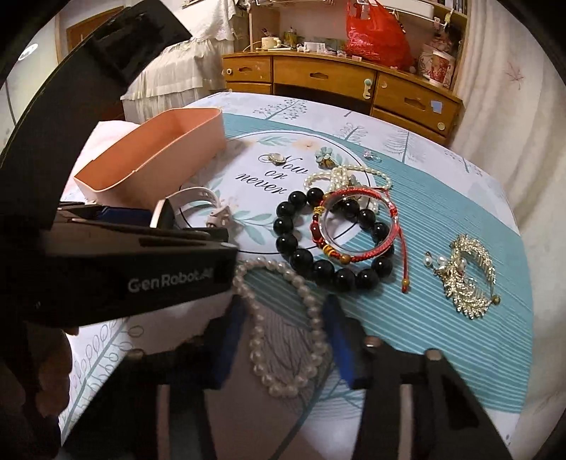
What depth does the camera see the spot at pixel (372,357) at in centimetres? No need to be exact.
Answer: 7 centimeters
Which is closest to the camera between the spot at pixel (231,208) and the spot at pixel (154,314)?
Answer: the spot at pixel (154,314)
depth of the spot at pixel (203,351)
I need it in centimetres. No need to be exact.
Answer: 7 centimeters
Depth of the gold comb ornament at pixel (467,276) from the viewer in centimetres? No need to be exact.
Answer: 13 centimeters
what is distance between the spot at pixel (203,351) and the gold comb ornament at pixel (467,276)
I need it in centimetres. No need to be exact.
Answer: 20 centimeters
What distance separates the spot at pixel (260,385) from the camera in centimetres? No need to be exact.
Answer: 10 centimeters
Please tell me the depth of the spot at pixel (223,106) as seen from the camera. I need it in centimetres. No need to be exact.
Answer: 35 centimeters
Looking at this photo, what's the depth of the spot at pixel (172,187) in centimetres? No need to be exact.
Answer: 19 centimeters
